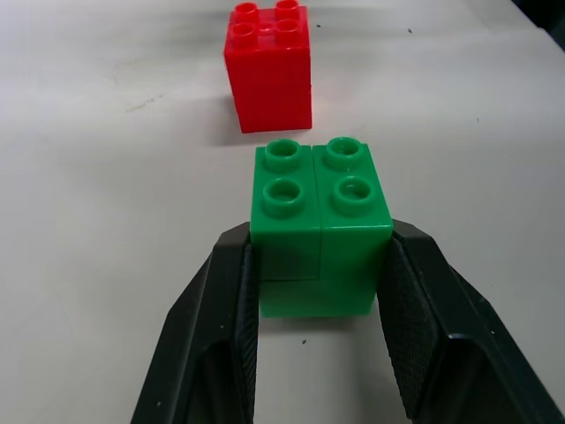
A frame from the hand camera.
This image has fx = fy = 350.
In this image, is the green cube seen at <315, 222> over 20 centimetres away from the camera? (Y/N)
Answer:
N
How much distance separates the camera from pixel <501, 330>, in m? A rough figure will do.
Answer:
0.06 metres
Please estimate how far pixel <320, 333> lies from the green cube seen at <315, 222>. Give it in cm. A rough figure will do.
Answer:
3 centimetres
